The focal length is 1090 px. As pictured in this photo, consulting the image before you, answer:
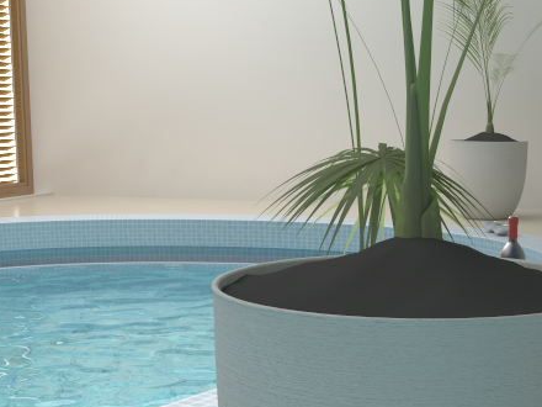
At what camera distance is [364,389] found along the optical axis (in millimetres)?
1472

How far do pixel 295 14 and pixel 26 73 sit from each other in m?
2.90

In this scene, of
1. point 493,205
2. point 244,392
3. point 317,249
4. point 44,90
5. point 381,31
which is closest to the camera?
point 244,392

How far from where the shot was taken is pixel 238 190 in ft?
35.5

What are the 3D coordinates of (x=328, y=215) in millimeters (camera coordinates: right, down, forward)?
(491, 101, 9346)

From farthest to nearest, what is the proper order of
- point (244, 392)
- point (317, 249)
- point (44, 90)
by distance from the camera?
1. point (44, 90)
2. point (317, 249)
3. point (244, 392)

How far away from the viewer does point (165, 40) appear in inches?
431

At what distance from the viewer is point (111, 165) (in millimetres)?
11274

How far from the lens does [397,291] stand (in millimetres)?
1645

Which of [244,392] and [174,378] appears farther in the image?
[174,378]

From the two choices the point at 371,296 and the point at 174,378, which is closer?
the point at 371,296

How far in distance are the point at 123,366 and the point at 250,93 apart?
595cm

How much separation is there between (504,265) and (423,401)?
0.34 metres

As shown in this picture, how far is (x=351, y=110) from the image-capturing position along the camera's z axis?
10357 mm

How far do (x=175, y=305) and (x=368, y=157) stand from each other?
171 inches

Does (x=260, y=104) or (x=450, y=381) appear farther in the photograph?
(x=260, y=104)

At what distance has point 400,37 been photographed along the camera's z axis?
10136 mm

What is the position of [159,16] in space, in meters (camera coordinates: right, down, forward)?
(-1.06, -1.80, 10.95)

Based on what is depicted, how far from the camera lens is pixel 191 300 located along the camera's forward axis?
6.75 meters

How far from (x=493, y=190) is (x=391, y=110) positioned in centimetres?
177

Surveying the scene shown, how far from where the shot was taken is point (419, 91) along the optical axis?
5.66 feet

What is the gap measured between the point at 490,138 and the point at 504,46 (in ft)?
4.38

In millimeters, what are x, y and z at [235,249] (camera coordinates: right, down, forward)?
(-262, 354, 8363)
